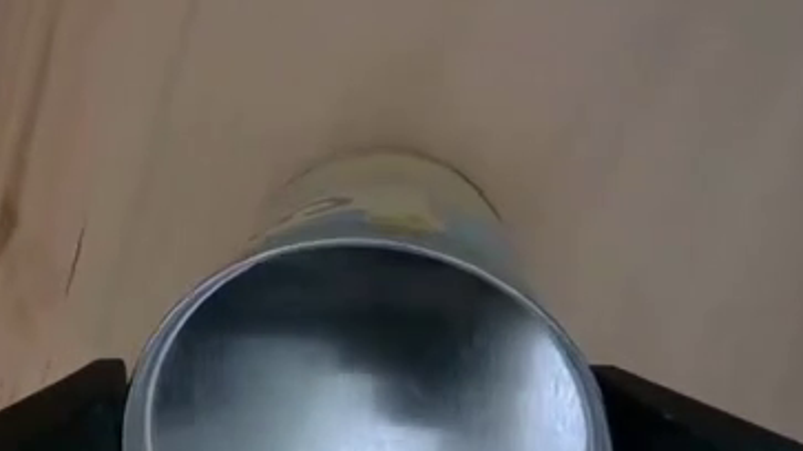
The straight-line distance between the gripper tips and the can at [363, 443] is 9 millimetres.
